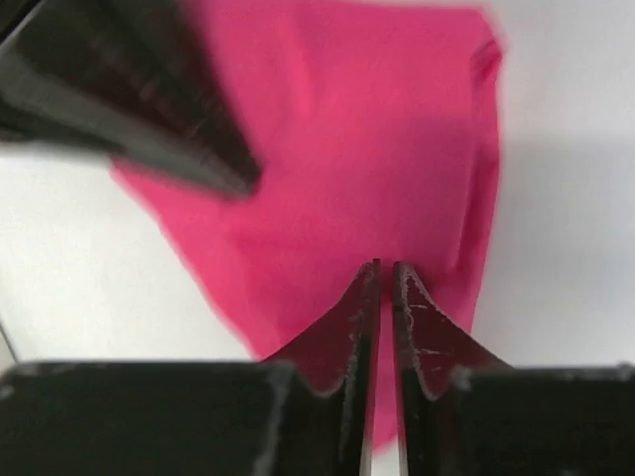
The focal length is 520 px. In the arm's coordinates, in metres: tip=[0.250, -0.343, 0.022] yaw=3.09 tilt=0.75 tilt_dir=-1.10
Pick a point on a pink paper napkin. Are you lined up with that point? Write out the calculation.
Pink paper napkin: at (359, 145)
Spot straight below the gripper: (394, 268)
Offset right in the picture: about -0.011 m
Offset up in the picture: about 0.036 m
Picture right, in the arm's axes = (cos(yaw), sin(yaw)) = (cos(3.09), sin(3.09)) = (-0.999, 0.052)
Picture up, in the arm's axes = (-sin(yaw), cos(yaw)) = (-0.052, -0.999)
Move = offset right * picture right + offset up * picture up = -0.011 * (-0.999, 0.052) + 0.036 * (-0.052, -0.999) = (0.009, -0.037) m
New position = tip + move = (0.250, -0.343) + (0.009, -0.037) = (0.259, -0.380) m
Distance to move = sqrt(0.009^2 + (-0.037)^2) = 0.038 m
Lined up (within 0.02 m)? 0.038 >= 0.02, so no
